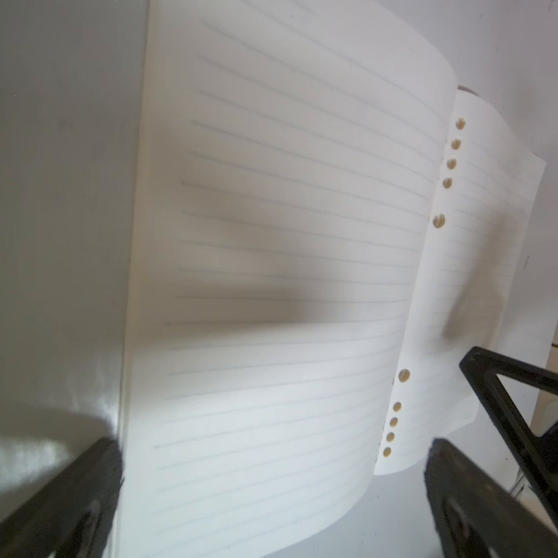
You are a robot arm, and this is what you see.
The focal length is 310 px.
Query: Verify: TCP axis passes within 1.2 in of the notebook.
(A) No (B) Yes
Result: (A)
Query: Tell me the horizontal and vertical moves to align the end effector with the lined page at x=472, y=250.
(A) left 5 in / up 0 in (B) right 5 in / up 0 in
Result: (B)
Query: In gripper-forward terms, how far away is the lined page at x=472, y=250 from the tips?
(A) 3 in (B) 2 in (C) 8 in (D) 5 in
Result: (D)
